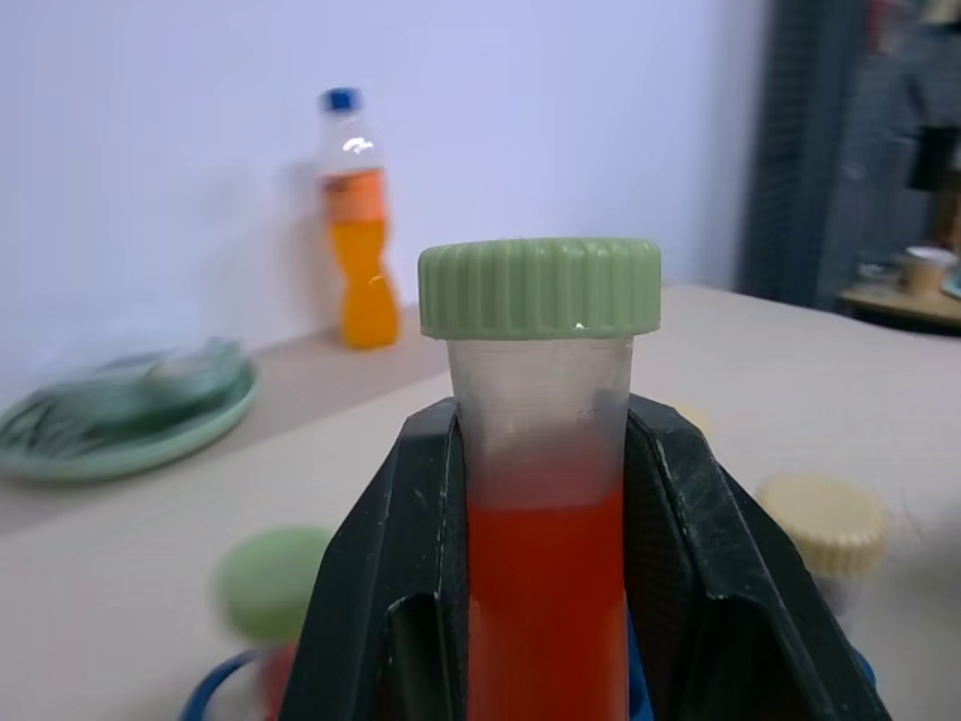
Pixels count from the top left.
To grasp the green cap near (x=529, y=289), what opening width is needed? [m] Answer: 0.012 m
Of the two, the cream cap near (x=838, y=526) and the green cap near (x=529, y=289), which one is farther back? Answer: the cream cap
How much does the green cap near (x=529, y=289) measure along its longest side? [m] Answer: 0.032 m
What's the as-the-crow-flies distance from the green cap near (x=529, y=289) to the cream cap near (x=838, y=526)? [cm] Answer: 13.8 cm
